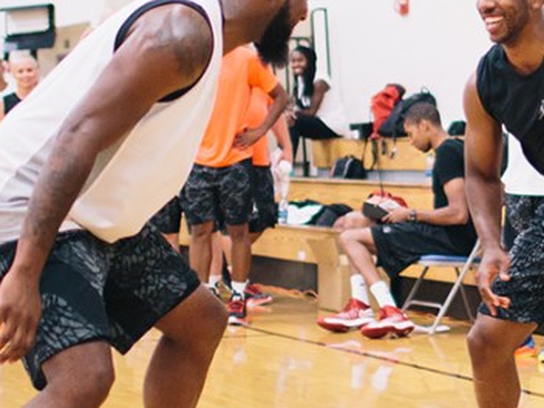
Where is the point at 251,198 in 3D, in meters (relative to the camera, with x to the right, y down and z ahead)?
(-0.12, -0.03, 8.17)

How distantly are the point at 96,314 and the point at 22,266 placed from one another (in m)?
0.25

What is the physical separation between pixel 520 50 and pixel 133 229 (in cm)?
134

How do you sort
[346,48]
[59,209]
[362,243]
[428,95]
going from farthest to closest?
[346,48]
[428,95]
[362,243]
[59,209]

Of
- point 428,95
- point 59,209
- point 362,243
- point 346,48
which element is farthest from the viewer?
point 346,48

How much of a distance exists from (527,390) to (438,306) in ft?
9.03

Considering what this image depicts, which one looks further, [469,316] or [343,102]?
[343,102]

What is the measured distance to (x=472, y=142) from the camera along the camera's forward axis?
3997mm

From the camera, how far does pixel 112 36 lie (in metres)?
2.92

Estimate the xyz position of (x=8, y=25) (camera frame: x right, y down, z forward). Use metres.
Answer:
(-3.41, -2.31, 18.19)

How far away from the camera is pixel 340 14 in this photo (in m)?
11.8

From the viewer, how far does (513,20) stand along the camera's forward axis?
3.74m

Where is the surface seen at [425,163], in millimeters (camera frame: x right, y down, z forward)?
(1137, -304, 10050)

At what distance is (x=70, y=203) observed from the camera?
274 cm

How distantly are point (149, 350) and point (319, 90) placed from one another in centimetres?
465

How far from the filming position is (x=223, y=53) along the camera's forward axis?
299 cm

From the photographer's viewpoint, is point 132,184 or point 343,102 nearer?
point 132,184

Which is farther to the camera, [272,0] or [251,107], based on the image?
[251,107]

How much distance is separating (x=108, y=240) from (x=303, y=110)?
8.53 m

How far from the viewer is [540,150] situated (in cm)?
393

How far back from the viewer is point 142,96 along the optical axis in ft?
9.08

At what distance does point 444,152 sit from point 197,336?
175 inches

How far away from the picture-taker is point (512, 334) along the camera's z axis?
3.86 metres
